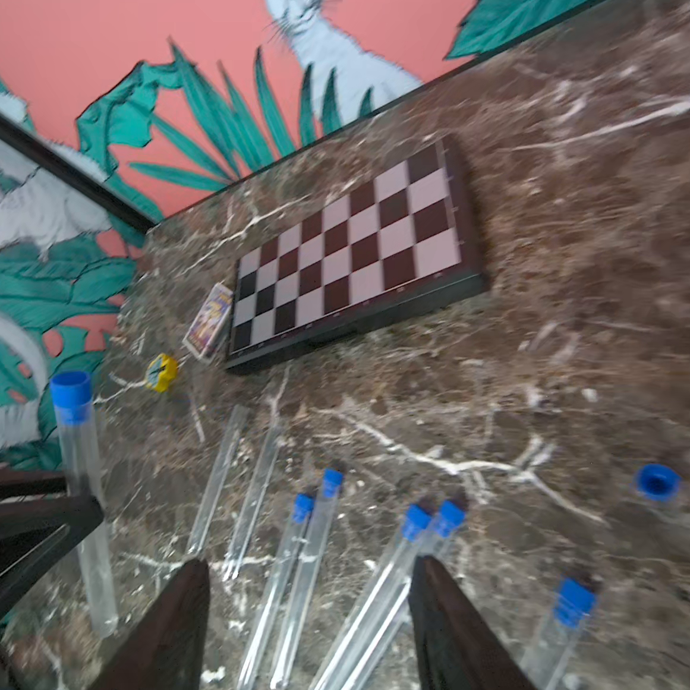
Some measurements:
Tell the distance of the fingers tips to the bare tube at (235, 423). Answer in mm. 351 mm
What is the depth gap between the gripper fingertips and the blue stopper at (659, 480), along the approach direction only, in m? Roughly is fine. 0.10 m
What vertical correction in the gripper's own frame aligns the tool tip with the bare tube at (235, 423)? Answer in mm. 174 mm down
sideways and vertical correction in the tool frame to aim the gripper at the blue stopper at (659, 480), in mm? 184 mm right, 61 mm down
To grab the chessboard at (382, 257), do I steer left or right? right
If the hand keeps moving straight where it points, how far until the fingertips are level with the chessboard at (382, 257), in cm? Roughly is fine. 29 cm
